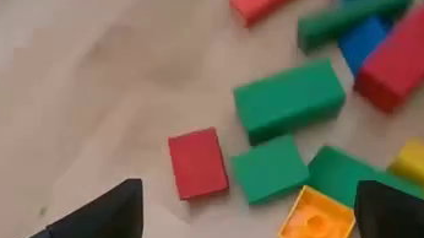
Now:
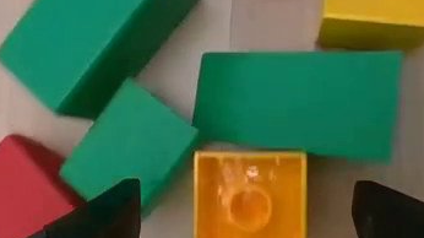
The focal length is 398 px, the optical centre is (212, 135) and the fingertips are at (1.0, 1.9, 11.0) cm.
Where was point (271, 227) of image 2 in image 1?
out of view
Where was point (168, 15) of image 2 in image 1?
[320, 116]
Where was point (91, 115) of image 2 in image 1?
[254, 141]
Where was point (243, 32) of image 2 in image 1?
[353, 144]
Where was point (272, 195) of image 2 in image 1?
[331, 225]
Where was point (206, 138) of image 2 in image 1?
[307, 183]
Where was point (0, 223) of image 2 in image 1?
[183, 169]
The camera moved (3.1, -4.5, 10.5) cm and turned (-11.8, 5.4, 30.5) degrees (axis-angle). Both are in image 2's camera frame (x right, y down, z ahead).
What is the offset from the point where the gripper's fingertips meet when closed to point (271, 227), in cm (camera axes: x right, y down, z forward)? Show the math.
In image 1: out of view, so can't triangulate
Depth by eye: about 11.4 cm
Right of the camera = (x - centre x) * depth / focal length = (271 - 212) * 11.4 / 398 = 1.7 cm
Down from the camera = (y - centre y) * depth / focal length = (227 - 135) * 11.4 / 398 = 2.6 cm
From the fingertips = (right, down, depth) - fingertips = (1.7, 2.6, 11.4) - (1.0, 1.9, 11.0) = (0.7, 0.7, 0.4) cm
Between the fingers? yes
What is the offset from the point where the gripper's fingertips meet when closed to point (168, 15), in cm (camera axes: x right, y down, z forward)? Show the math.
In image 1: (320, 116)
Lens distortion: small
With the camera's turn undone = (320, 116) rotated by (11.8, -5.4, -30.5) degrees = (239, -8)
Parallax in x = 239 - 168 = 71 px
Pixels from centre = 239 - 212 = 27 px
Depth = (focal length * move right - pixels from centre * move ahead) / parallax = (398 * 3.1 - 27 * 10.5) / 71 = (1233.8 - 283.5) / 71 = 950.3 / 71 = 13.4 cm
Right of the camera = (x - centre x) * depth / focal length = (168 - 212) * 13.4 / 398 = -1.5 cm
Down from the camera = (y - centre y) * depth / focal length = (15 - 135) * 13.4 / 398 = -4.0 cm
From the fingertips = (right, down, depth) - fingertips = (-1.5, -4.0, 13.4) - (1.0, 1.9, 11.0) = (-2.5, -5.9, 2.4) cm
Between the fingers? no
